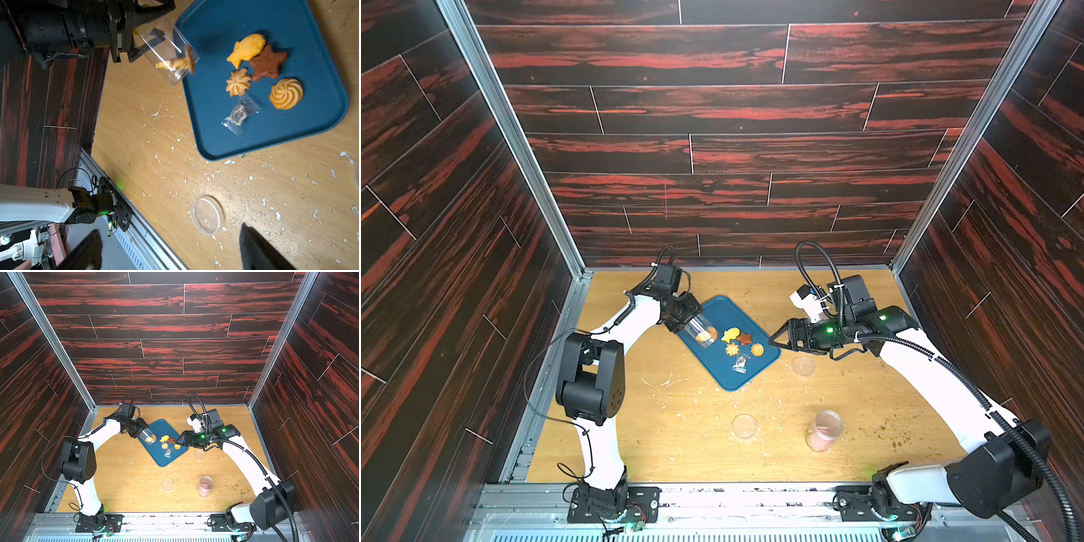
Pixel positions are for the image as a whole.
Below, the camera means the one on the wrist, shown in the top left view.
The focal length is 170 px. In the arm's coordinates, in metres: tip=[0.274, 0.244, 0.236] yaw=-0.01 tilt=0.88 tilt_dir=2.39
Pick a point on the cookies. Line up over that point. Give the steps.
Cookies: at (267, 64)
Going straight down, the gripper lands at: (270, 185)
Offset right in the picture ~ 0.008 m
Offset up in the picture ~ 0.169 m
Picture right, in the arm's axes = (cos(yaw), sin(yaw)) = (cos(-0.01), sin(-0.01)) = (1.000, -0.010)
Picture up, in the arm's axes = (-sin(yaw), cos(yaw)) = (0.010, 1.000)
Move = offset right * picture right + offset up * picture up = 0.008 * (1.000, -0.010) + 0.169 * (0.010, 1.000) = (0.010, 0.169) m
Target = tip + move = (0.274, 0.244) + (0.010, 0.169) = (0.284, 0.413) m
Length of the move = sqrt(0.010**2 + 0.169**2) = 0.169 m
Already lined up (within 0.02 m)? 0.169 >= 0.02, so no
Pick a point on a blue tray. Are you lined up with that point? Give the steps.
Blue tray: at (265, 10)
Going straight down, the gripper lands at: (270, 185)
Offset right in the picture ~ 0.006 m (measured in the arm's xy plane; from this camera angle, the point appears left of the landing spot)
Offset up in the picture ~ 0.257 m
Picture right, in the arm's axes = (cos(yaw), sin(yaw)) = (cos(-0.01), sin(-0.01)) = (1.000, -0.010)
Picture up, in the arm's axes = (-sin(yaw), cos(yaw)) = (0.010, 1.000)
Move = offset right * picture right + offset up * picture up = 0.006 * (1.000, -0.010) + 0.257 * (0.010, 1.000) = (0.009, 0.257) m
Target = tip + move = (0.274, 0.244) + (0.009, 0.257) = (0.283, 0.501) m
Length of the move = sqrt(0.009**2 + 0.257**2) = 0.257 m
Lined up (within 0.02 m)? 0.257 >= 0.02, so no
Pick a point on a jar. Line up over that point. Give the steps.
Jar: at (169, 55)
Going straight down, the gripper lands at: (270, 185)
Offset right in the picture ~ -0.109 m
Offset up in the picture ~ 0.188 m
Picture right, in the arm's axes = (cos(yaw), sin(yaw)) = (cos(-0.01), sin(-0.01)) = (1.000, -0.010)
Picture up, in the arm's axes = (-sin(yaw), cos(yaw)) = (0.010, 1.000)
Move = offset right * picture right + offset up * picture up = -0.109 * (1.000, -0.010) + 0.188 * (0.010, 1.000) = (-0.107, 0.189) m
Target = tip + move = (0.274, 0.244) + (-0.107, 0.189) = (0.167, 0.433) m
Length of the move = sqrt((-0.107)**2 + 0.189**2) = 0.217 m
Already lined up (within 0.02 m)? 0.217 >= 0.02, so no
